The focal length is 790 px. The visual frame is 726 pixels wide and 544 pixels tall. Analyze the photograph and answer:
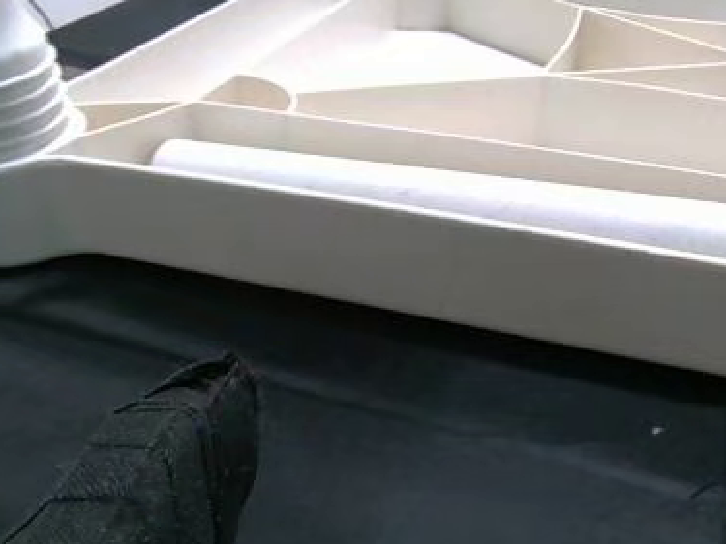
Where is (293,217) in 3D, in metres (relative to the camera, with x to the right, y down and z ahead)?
(-0.019, -0.015, 0.223)

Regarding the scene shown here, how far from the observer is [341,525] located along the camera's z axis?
177 millimetres

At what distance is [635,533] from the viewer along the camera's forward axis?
0.17m

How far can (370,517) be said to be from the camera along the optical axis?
17.9 cm

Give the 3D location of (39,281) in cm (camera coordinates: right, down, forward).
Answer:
(-10.5, 0.3, 26.9)

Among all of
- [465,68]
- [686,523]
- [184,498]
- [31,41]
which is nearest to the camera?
[184,498]

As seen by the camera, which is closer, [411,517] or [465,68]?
[411,517]

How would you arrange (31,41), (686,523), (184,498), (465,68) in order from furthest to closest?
(465,68)
(31,41)
(686,523)
(184,498)

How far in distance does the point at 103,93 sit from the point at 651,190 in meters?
0.20

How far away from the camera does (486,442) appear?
195 millimetres

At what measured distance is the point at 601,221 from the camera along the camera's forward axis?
0.675 ft

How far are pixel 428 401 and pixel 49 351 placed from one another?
0.11 metres

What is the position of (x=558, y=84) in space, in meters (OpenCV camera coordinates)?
(0.064, -0.061, 0.254)

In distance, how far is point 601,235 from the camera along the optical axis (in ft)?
0.67

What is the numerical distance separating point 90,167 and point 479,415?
5.38 inches

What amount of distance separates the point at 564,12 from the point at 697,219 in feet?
0.65

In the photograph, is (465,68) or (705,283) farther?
(465,68)

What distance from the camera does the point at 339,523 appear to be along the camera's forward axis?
0.582ft

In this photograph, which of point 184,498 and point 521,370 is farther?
point 521,370

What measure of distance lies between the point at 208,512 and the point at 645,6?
37.4 centimetres

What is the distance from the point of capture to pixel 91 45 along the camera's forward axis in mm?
462

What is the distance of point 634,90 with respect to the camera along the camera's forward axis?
0.791 ft

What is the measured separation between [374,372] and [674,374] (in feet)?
0.27
